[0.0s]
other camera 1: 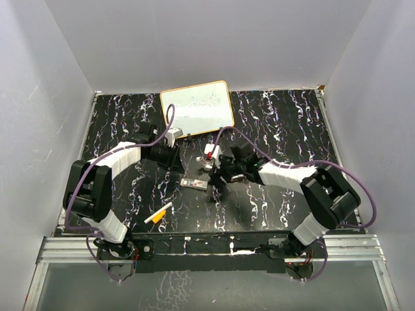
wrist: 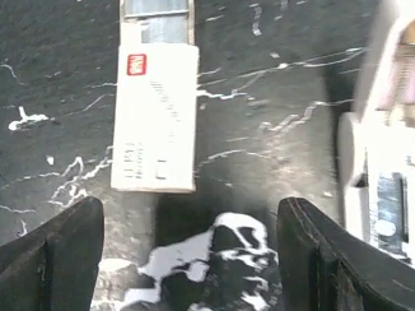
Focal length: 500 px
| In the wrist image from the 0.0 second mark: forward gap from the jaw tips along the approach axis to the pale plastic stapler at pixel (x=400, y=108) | 3.9 cm |
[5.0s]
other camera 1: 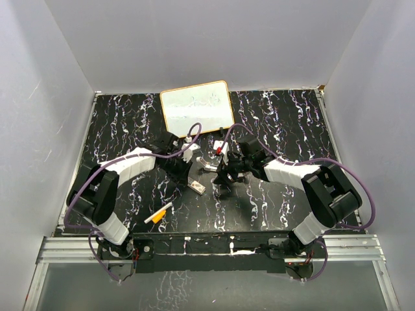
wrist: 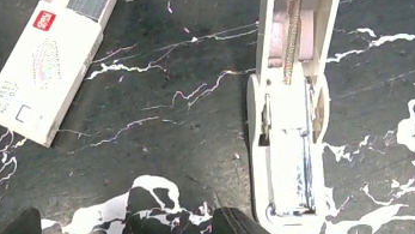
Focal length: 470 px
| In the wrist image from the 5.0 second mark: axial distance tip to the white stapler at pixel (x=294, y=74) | 5.2 cm |
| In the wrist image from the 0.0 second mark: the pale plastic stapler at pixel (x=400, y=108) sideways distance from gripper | Right by 7.3 cm |
